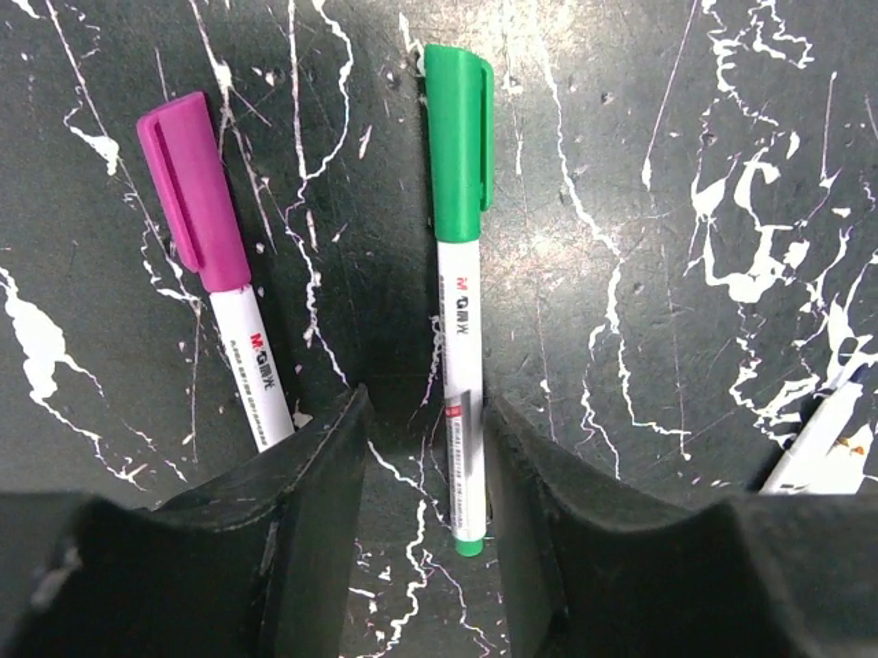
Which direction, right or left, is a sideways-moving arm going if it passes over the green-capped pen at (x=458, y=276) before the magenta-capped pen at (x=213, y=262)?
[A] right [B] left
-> [B]
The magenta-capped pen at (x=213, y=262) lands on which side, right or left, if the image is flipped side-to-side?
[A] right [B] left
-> [A]
